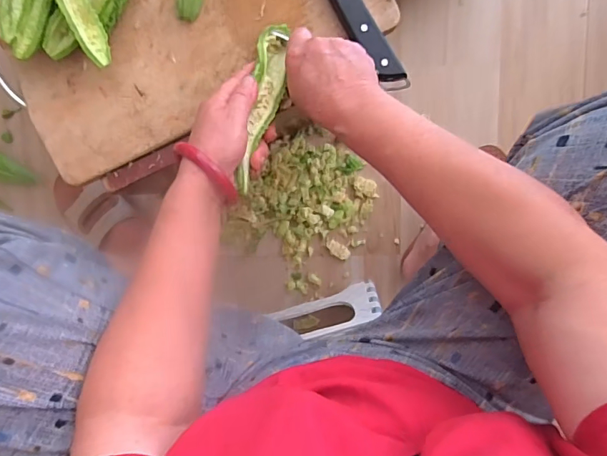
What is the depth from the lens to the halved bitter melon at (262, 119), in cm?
43.7
